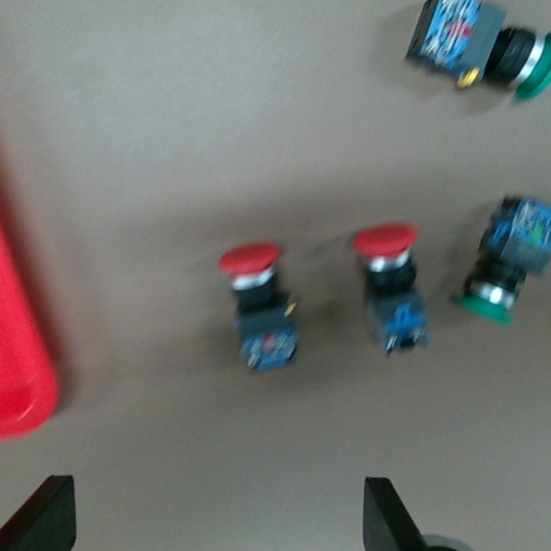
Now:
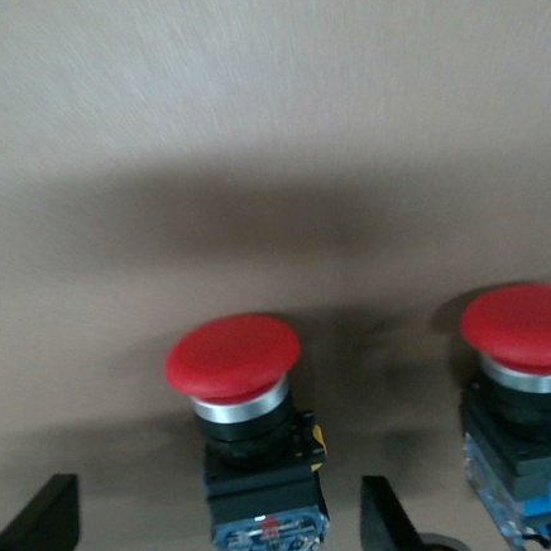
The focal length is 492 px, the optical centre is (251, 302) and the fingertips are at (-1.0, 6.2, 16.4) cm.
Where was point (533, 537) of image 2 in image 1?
[394, 348]
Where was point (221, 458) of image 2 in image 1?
[244, 307]
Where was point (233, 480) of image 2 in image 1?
[249, 315]
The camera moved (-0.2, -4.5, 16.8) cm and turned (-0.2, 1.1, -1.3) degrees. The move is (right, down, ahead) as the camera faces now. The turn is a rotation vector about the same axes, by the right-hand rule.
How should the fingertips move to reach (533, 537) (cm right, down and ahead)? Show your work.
Match in image 1: (394, 348)
Lens distortion: small
With the camera's turn undone = (394, 348) rotated by (0.2, -1.1, 1.3) degrees = (383, 349)
Shift in y = 349 - 537 = -188 px
Pixels from centre = 349 - 302 = 47 px
Depth = (focal length * move down - pixels from centre * move ahead) / shift = (492 * (-4.5) - 47 * 16.8) / (-188) = (-2214 - 789.6) / (-188) = -3003.6 / (-188) = 16.0 cm
Right of the camera ~ 9.3 cm
Down from the camera ~ 7.8 cm
Offset = (right, down, depth) - fingertips = (9.3, 7.8, 16.0) - (-1.0, 6.2, 16.4) = (10.3, 1.6, -0.4) cm
Would closing now pinch that exact spot? no
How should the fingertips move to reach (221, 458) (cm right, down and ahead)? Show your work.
Match in image 1: (244, 307)
Lens distortion: small
With the camera's turn undone = (244, 307) rotated by (0.2, -1.1, 1.3) degrees = (234, 305)
Shift in y = 305 - 458 = -153 px
Pixels from centre = 305 - 302 = 3 px
Depth = (focal length * move down - pixels from centre * move ahead) / shift = (492 * (-4.5) - 3 * 16.8) / (-153) = (-2214 - 50.4) / (-153) = -2264.4 / (-153) = 14.8 cm
Right of the camera = (x - centre x) * depth / focal length = (221 - 251) * 14.8 / 492 = -0.9 cm
Down from the camera = (y - centre y) * depth / focal length = (458 - 302) * 14.8 / 492 = 4.7 cm
Offset = (right, down, depth) - fingertips = (-0.9, 4.7, 14.8) - (-1.0, 6.2, 16.4) = (0.1, -1.5, -1.6) cm
Would closing now pinch that exact spot? maybe
